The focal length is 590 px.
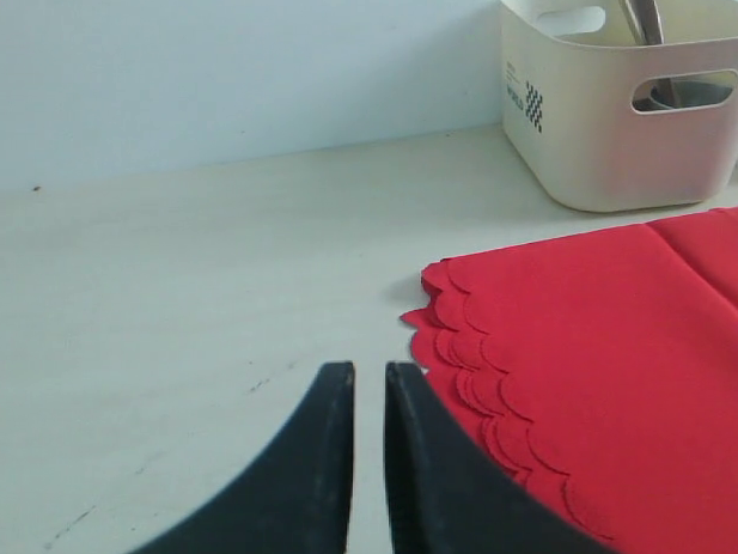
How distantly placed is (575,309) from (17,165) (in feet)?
1.995

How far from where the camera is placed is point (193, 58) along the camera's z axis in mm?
610

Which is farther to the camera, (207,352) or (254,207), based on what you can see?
(254,207)

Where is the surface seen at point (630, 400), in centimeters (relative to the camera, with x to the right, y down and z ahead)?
(14.7, 6.9, 33.7)

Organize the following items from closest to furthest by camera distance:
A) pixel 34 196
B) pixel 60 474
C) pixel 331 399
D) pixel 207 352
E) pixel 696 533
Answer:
pixel 331 399 < pixel 696 533 < pixel 60 474 < pixel 207 352 < pixel 34 196

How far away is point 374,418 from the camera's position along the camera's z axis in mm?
352

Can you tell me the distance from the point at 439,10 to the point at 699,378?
1.463ft

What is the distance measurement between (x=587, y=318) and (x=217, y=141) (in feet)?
1.507

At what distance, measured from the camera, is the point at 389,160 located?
641 millimetres

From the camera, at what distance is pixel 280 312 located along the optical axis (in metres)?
0.441

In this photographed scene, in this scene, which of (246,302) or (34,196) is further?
(34,196)

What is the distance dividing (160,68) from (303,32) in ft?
0.506

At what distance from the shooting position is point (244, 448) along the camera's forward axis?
0.344m

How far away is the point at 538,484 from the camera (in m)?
0.302

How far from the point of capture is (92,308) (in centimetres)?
46.9

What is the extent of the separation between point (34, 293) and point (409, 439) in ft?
1.619

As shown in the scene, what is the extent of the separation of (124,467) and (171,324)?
12.5cm

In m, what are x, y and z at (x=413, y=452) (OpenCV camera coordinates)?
(0.006, 0.026, 0.088)

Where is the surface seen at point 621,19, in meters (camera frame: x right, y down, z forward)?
(0.279, -0.285, 0.645)

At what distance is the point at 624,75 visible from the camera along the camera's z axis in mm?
442

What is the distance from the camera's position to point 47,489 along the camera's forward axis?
33.4 centimetres

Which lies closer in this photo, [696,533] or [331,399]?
[331,399]

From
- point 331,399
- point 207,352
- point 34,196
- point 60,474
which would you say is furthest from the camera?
point 34,196
